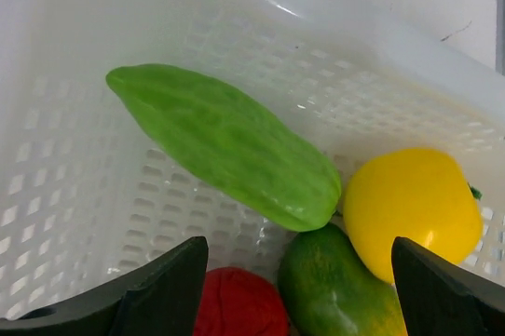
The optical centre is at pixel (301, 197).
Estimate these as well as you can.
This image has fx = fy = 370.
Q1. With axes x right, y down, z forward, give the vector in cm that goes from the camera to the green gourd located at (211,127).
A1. (-4.0, -3.1, 16.1)

